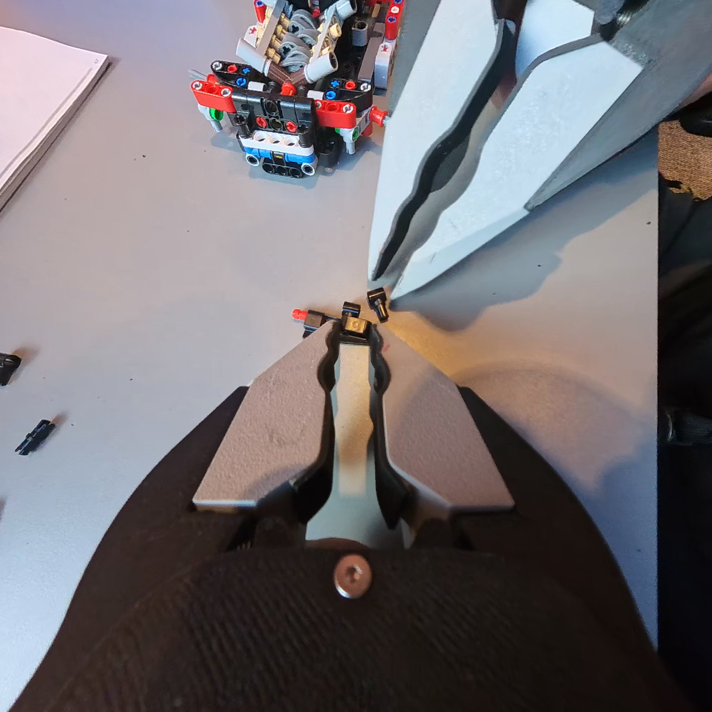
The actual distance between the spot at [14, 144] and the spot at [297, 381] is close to 9.6 inches.
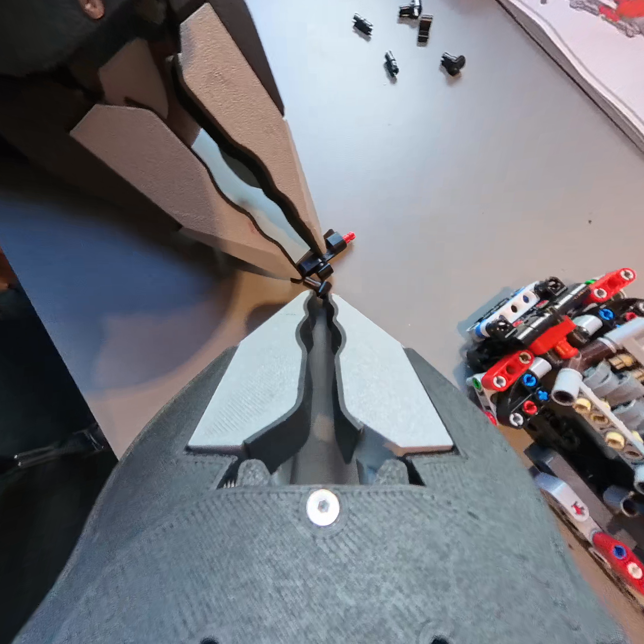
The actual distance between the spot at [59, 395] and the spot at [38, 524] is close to 2.7 inches.
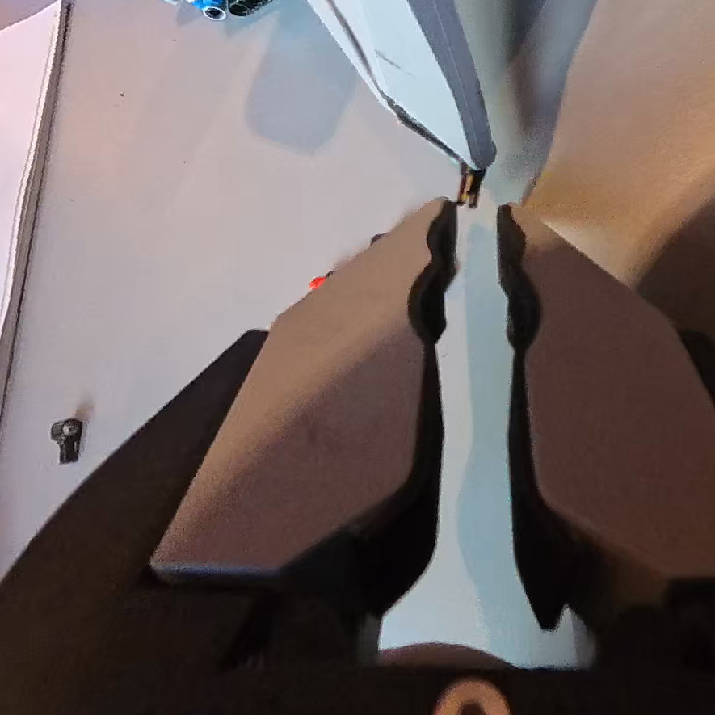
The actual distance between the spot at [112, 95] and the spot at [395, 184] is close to 6.5 inches.
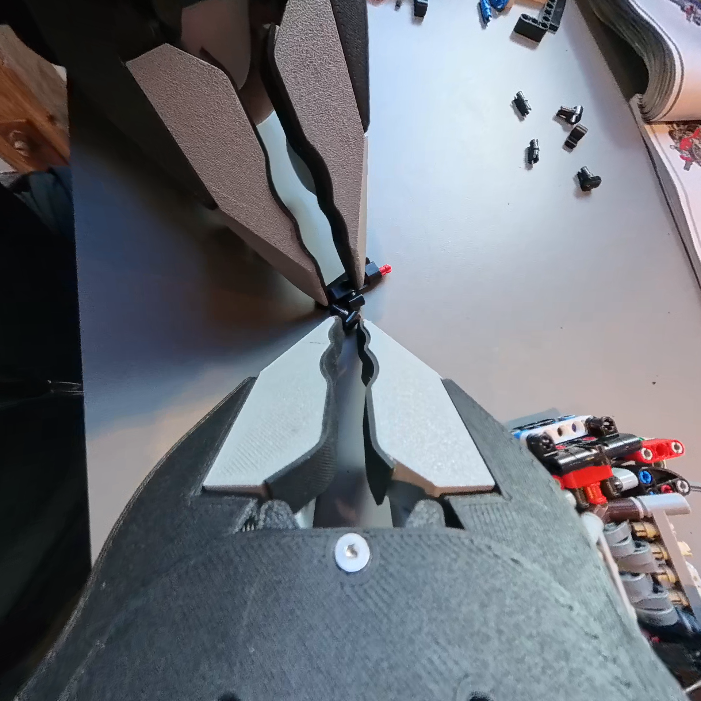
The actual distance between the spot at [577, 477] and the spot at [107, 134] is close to 11.3 inches.
